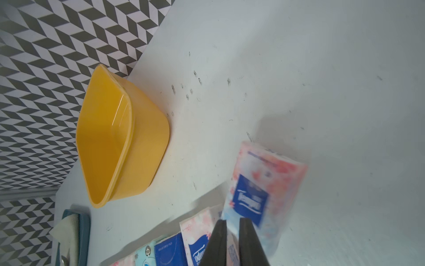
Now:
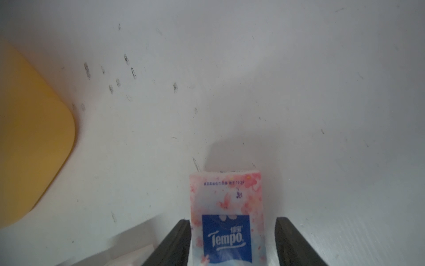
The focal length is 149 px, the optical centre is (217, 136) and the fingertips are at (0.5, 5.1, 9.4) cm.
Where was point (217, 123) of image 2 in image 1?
[265, 99]
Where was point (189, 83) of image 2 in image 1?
[239, 75]
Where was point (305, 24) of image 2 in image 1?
out of view
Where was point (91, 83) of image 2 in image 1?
[176, 96]
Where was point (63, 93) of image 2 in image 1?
[162, 108]
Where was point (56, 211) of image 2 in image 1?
[161, 185]
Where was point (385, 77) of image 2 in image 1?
out of view
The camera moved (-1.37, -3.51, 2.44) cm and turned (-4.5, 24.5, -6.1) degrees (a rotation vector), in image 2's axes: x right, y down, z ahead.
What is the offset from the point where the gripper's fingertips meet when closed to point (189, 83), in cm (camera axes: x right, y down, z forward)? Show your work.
Match in image 1: (239, 75)
Lens distortion: small
Corrected for the turn = (239, 75) rotated by (4.5, -24.5, 6.1) degrees = (181, 59)
Disparity in y = 59 - 83 = -24 px
Pixels from centre = 59 - 136 = -77 px
Depth = (focal length · move down - pixels from centre · move ahead) / disparity = (149 · (-3.51) - (-77) · 2.44) / (-24) = (-522.99 - (-187.88)) / (-24) = -335.11 / (-24) = 14.0 cm
Right of the camera ≈ -2.6 cm
Down from the camera ≈ -4.7 cm
From the fingertips = (right, down, depth) - fingertips = (-2.6, -4.7, 14.0) - (0.5, 5.1, 9.4) = (-3.1, -9.8, 4.6) cm
If I closed now, would that point be between the fingertips? no
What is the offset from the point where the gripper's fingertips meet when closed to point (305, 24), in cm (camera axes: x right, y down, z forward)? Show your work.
Match in image 1: out of view, so can't triangulate
Depth ≈ 13.0 cm
Right of the camera ≈ 7.7 cm
Down from the camera ≈ -9.1 cm
From the fingertips = (right, down, depth) - fingertips = (7.7, -9.1, 13.0) - (0.5, 5.1, 9.4) = (7.2, -14.2, 3.6) cm
If I closed now, would that point be between the fingertips? no
